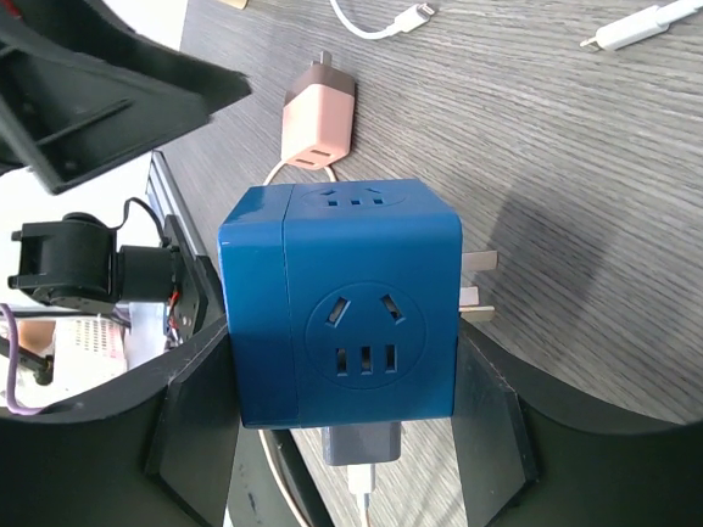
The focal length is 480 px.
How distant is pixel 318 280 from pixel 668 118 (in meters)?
0.10

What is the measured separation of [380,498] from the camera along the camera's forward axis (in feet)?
0.73

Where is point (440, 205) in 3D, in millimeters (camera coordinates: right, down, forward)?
(23, -15, 123)

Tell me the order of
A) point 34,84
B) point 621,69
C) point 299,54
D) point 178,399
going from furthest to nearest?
point 299,54 → point 34,84 → point 621,69 → point 178,399

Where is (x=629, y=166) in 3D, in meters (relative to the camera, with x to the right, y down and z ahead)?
(0.080, -0.028, 0.136)

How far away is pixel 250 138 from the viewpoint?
1.312 feet

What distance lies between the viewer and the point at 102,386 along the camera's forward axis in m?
0.09

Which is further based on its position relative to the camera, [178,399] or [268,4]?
[268,4]

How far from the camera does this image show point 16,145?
0.22 metres

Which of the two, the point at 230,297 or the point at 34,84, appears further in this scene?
the point at 34,84

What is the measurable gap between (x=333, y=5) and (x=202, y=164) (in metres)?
0.29

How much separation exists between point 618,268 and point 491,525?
0.08m

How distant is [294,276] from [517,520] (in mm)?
68

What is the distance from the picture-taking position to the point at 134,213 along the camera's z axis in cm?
79.8

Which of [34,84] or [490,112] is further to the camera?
[34,84]

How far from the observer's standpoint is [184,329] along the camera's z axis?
0.50 meters

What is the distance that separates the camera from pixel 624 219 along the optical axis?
0.14 metres

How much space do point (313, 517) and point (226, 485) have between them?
179 mm

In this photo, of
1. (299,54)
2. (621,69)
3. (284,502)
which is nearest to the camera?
(621,69)

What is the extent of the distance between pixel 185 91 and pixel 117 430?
0.651 ft

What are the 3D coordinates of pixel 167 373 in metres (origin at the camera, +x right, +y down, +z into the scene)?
(-0.037, 0.022, 0.095)

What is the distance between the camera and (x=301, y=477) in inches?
11.42

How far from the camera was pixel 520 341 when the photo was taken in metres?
0.16
